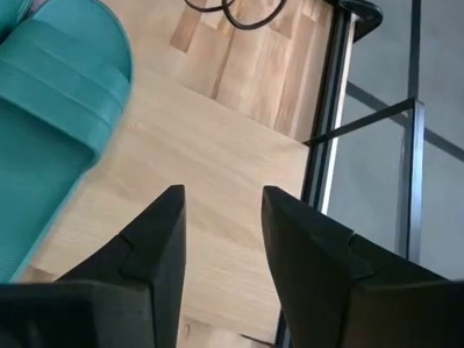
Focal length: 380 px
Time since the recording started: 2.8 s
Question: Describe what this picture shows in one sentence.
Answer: A gripper's two dark fingers reach over a light wooden surface with a teal object on the left, a black cable at the top and a dark metal frame on the right.

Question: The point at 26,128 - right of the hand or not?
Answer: Nope

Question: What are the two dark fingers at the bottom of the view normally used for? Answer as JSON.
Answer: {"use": "gripping and holding objects"}

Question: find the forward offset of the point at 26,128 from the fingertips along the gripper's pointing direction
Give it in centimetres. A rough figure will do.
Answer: 17 centimetres

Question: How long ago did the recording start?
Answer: The recording started 2.8 seconds ago.

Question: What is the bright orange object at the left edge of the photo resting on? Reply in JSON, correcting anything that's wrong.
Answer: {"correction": "The object at the left edge is teal, not bright orange", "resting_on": "a wooden surface"}

